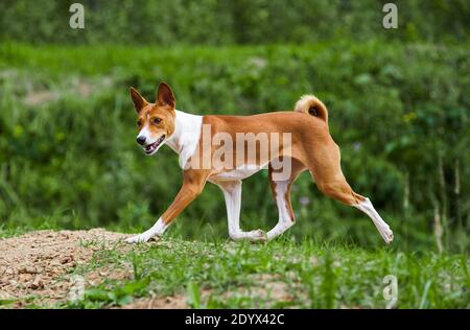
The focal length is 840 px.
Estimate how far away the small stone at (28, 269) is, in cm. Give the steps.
Edge pixels: (19, 270), (37, 271)
Physical size ~ 12.6 cm
Size in the image = sqrt((37 - 19)**2 + (271 - 270)**2) = 18 px
Distance = focal length * physical size / size in the image = 840 * 12.6 / 18 = 588.0 cm
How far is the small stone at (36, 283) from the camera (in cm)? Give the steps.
Edge pixels: (29, 285), (44, 285)
Physical size ~ 9.7 cm
Size in the image = 44 - 29 = 15 px
Distance = focal length * physical size / size in the image = 840 * 9.7 / 15 = 543.2 cm
